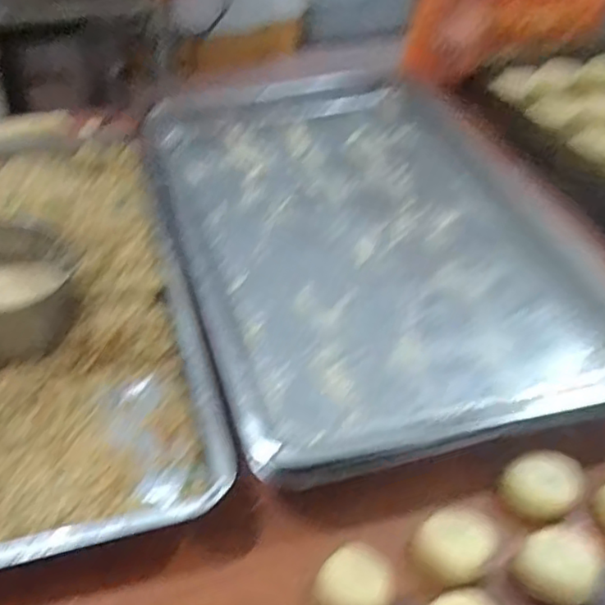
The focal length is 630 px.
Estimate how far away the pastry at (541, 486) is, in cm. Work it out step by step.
Edge pixels: (497, 486), (585, 486)
True size ≈ 7.4 cm
Apparent size = 585 - 497 = 88 px
Depth = focal length * true size / apparent size = 630 * 7.4 / 88 = 53.0 cm
